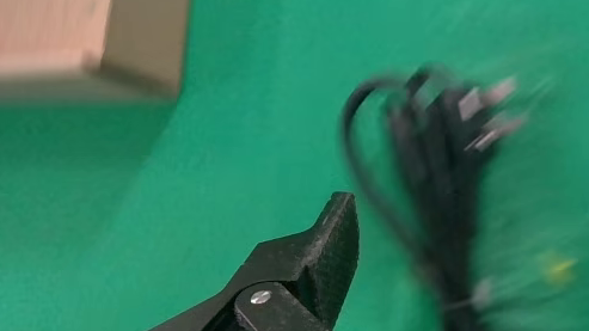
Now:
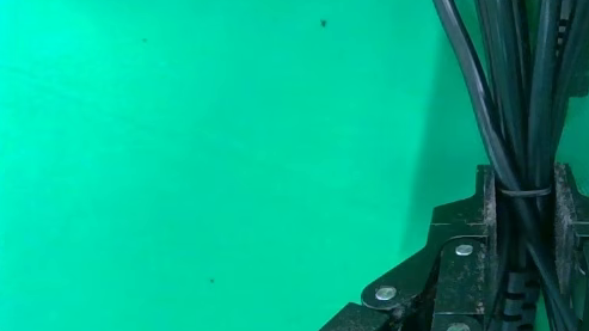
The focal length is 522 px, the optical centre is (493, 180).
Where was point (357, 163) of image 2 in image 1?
out of view
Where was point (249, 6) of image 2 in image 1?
[138, 249]
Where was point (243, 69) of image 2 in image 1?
[134, 296]
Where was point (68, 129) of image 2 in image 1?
out of view
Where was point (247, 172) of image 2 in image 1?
out of view
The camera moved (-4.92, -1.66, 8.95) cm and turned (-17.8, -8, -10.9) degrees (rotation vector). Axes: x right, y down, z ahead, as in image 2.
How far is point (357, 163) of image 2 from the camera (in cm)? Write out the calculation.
In image 1: out of view, so can't triangulate
Estimated depth ≈ 19.2 cm
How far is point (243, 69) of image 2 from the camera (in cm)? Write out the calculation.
In image 1: (134, 296)
Lens distortion: small
Without the rotation = (134, 296) rotated by (17.8, 8, 10.9) degrees = (234, 72)
Shift in x = 234 - 243 = -9 px, too small to triangulate
Estimated depth ≈ 20.5 cm
